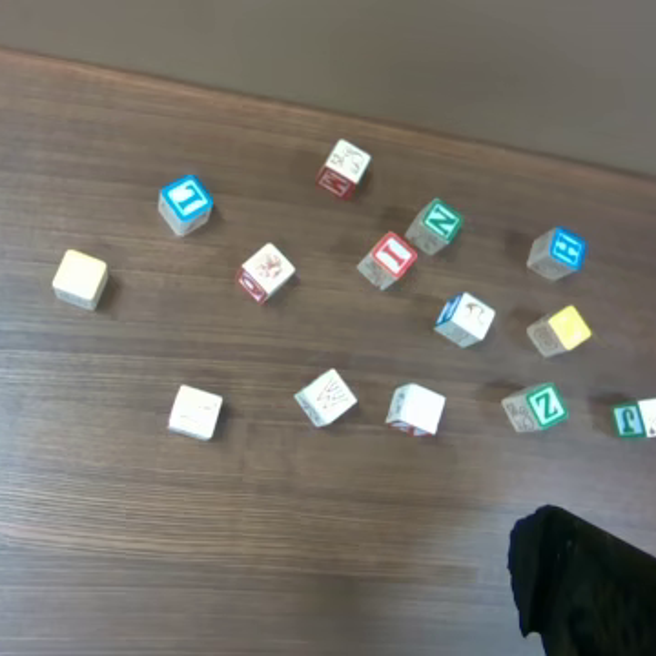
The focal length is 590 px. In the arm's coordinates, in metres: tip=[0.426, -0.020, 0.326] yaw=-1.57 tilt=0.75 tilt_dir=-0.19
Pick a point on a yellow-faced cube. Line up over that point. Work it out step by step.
Yellow-faced cube: at (82, 274)
Where the gripper would land: (157, 508)
Offset right in the picture ≈ -0.061 m
Offset up in the picture ≈ 0.158 m
Picture right, in the arm's axes = (cos(yaw), sin(yaw)) = (cos(-1.57), sin(-1.57)) = (0.001, -1.000)
Picture up, in the arm's axes = (-sin(yaw), cos(yaw)) = (1.000, 0.001)
Move = offset right × picture right + offset up × picture up = -0.061 × (0.001, -1.000) + 0.158 × (1.000, 0.001) = (0.158, 0.061) m
Target = tip + move = (0.426, -0.020) + (0.158, 0.061) = (0.584, 0.041) m
Length of the move = √(0.158² + 0.061²) = 0.169 m
Lined up already (within 0.02 m)? 0.169 ≥ 0.02, so no
